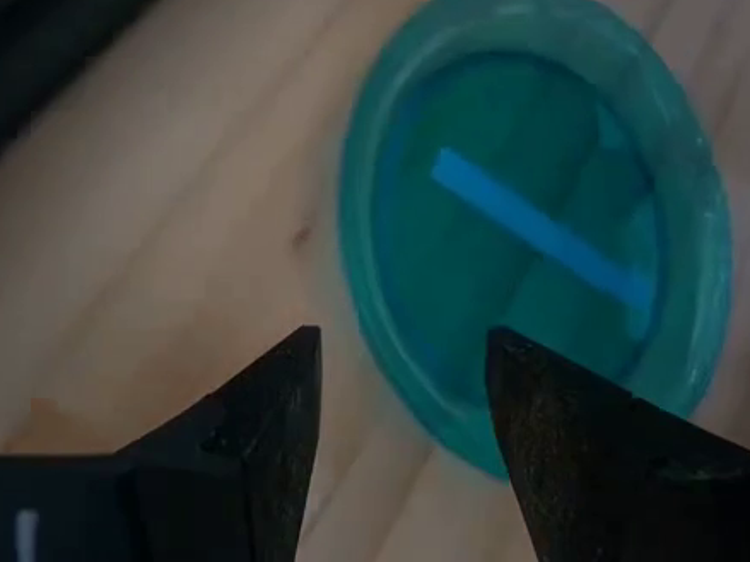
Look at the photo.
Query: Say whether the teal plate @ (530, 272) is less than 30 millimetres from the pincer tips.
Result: no
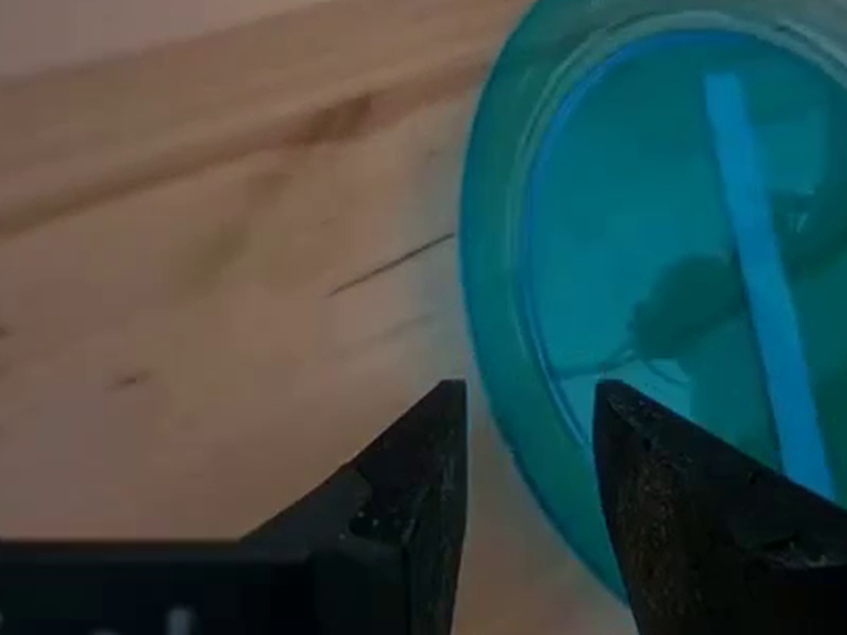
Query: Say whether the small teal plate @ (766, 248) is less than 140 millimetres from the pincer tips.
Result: yes
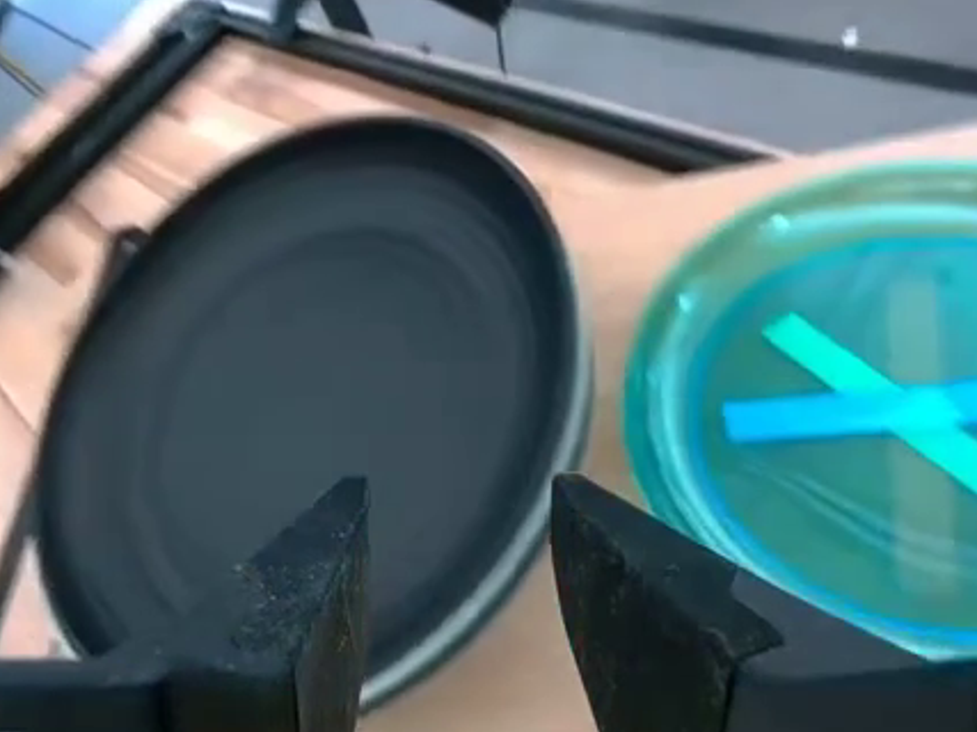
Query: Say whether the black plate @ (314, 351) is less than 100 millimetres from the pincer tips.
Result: no
